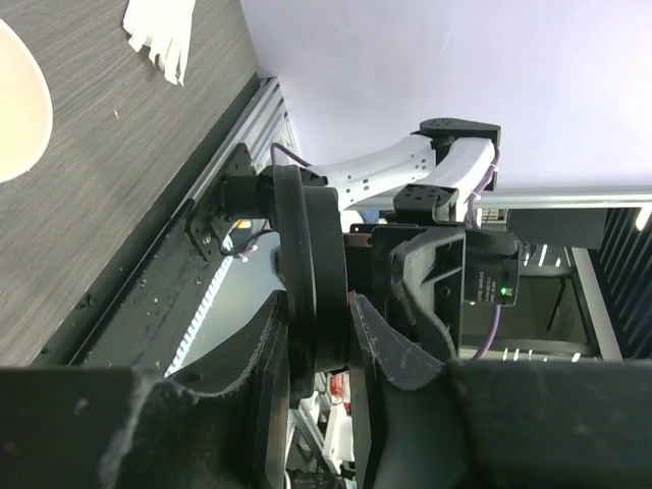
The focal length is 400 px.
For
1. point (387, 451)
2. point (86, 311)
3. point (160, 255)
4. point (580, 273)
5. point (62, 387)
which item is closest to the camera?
point (62, 387)

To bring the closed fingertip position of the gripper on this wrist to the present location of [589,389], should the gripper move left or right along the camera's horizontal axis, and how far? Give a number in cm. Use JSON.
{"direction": "right", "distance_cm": 2.5}

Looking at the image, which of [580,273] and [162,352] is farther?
[580,273]

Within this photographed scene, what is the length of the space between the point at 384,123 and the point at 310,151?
0.173 meters

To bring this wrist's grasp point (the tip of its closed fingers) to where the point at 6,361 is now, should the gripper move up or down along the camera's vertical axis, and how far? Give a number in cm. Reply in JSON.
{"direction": "down", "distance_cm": 6.6}

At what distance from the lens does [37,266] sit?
312 mm

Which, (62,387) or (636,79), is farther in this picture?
(636,79)

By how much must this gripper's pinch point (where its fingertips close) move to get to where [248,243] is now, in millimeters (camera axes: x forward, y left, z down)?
(484, 121, -22)

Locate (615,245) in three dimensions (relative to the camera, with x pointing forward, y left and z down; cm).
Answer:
(405.1, -295.8, -1.6)

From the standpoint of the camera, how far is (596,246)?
951mm

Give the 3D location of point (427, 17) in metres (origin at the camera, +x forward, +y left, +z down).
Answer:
(0.630, -0.159, -0.363)

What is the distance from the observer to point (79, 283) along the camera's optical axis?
35.0cm

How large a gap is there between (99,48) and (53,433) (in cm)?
43.4

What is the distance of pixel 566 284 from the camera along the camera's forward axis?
469.3 cm

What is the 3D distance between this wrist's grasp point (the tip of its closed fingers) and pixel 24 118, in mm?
196

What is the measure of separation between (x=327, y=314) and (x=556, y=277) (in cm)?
594.5

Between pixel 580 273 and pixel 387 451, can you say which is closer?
pixel 387 451

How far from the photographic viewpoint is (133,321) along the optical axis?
41.3 cm

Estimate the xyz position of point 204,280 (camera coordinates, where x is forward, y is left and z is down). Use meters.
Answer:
(0.531, 0.163, 0.045)

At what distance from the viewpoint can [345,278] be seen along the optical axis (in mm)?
128

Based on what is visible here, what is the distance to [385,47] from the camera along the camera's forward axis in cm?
67.6

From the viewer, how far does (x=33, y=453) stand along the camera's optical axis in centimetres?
3.0

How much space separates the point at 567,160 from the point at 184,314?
732mm

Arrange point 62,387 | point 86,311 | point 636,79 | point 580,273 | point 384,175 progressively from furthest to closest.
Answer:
point 580,273 > point 636,79 > point 384,175 > point 86,311 > point 62,387

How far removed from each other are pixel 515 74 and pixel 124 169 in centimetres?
62.2

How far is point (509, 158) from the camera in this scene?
0.777 metres
